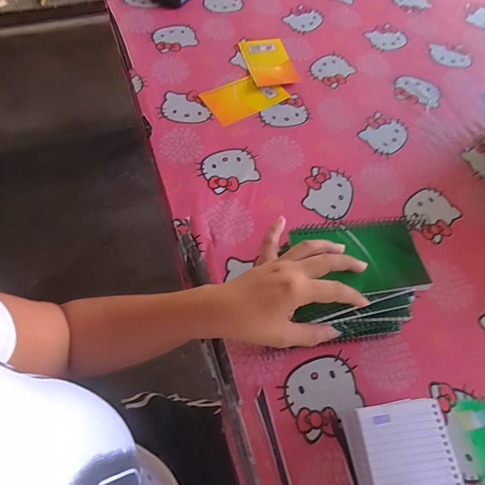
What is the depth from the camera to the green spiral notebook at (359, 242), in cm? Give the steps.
Edge pixels: (289, 247), (415, 247)
Physical span across the view: about 13.0 cm
Span in the image = 415 - 289 = 126 px
Focal length: about 340 px
Depth = focal length * physical span / span in the image = 340 * 13.0 / 126 = 35.1 cm
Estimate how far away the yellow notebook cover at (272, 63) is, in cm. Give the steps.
Edge pixels: (239, 42), (297, 82)
Physical span across the view: about 12.4 cm
Span in the image = sqrt((297 - 239)^2 + (82 - 42)^2) = 70 px
Depth = focal length * physical span / span in the image = 340 * 12.4 / 70 = 60.2 cm
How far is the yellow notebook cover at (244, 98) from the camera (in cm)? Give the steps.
Edge pixels: (211, 114), (283, 87)
Physical span across the view: about 12.8 cm
Span in the image = sqrt((283 - 211)^2 + (114 - 87)^2) = 77 px
Depth = focal length * physical span / span in the image = 340 * 12.8 / 77 = 56.5 cm
